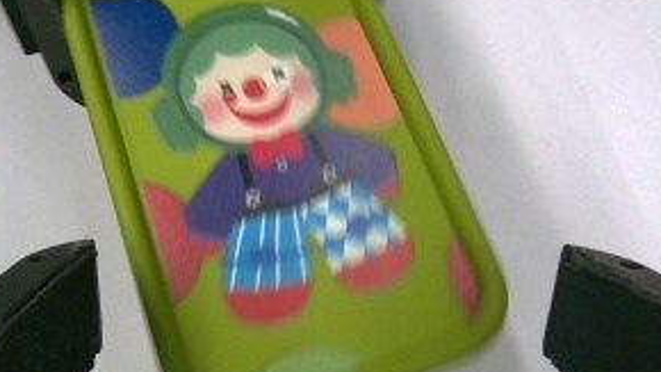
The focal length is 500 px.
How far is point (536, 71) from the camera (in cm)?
21.4
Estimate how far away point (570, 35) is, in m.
0.220
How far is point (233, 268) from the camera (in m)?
0.106
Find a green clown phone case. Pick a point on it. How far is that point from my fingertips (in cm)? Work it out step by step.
Where the fingertips would meet: pixel (312, 252), depth ≈ 11.2 cm
Green clown phone case: pixel (317, 275), depth ≈ 10.6 cm
Ahead = object depth - fingertip depth = 10.6 - 11.2 = -0.6 cm
Right of the fingertips ≈ 0.1 cm
Down from the fingertips ≈ 0.4 cm
Straight-line distance = sqrt(ahead^2 + right^2 + down^2) = sqrt((-0.6)^2 + 0.1^2 + 0.4^2) = 0.7 cm
